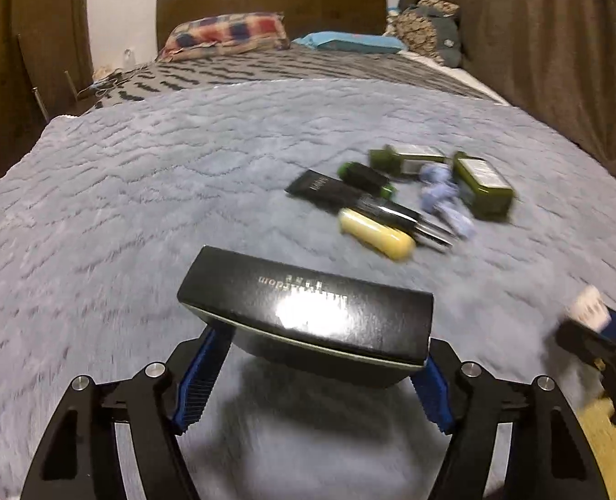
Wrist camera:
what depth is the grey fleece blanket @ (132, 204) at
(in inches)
9.0 inches.
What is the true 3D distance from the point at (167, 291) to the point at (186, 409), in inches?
4.6 inches.
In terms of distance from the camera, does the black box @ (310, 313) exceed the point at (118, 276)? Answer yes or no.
No.
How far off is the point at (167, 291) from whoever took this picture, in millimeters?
166 millimeters.
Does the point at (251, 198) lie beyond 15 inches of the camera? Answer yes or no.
No.
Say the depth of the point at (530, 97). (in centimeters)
69.3 centimeters.
